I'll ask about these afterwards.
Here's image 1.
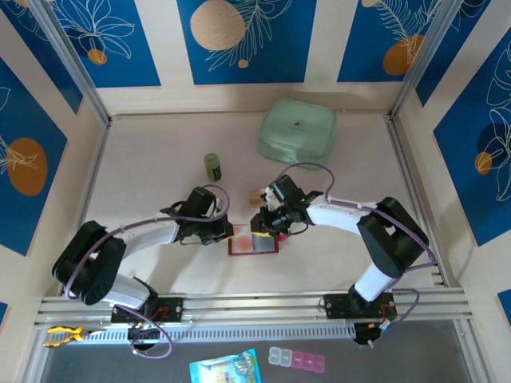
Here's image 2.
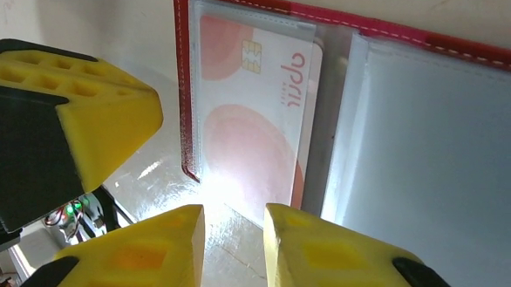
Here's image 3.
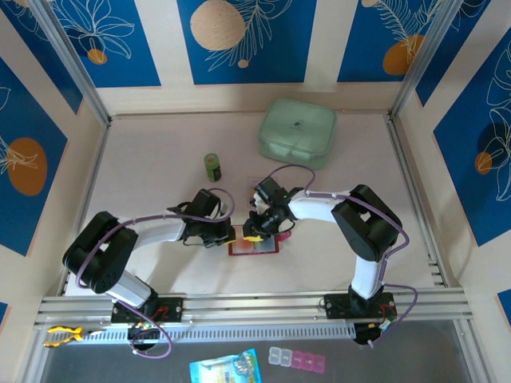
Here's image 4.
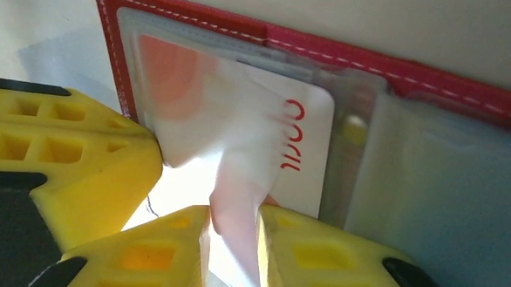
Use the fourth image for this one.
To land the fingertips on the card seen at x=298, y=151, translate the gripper 1 inch to the right, 1 inch up and 0 inches back.
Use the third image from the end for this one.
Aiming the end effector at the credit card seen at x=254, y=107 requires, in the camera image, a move up.
